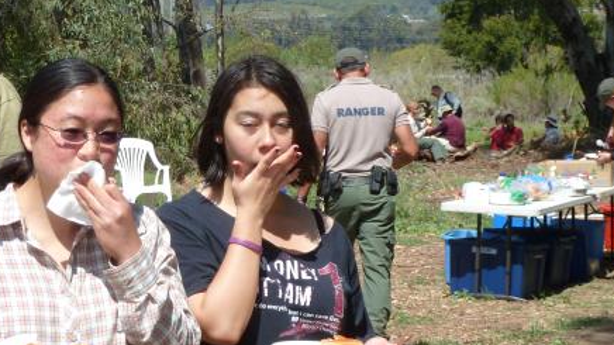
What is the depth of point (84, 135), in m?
3.36
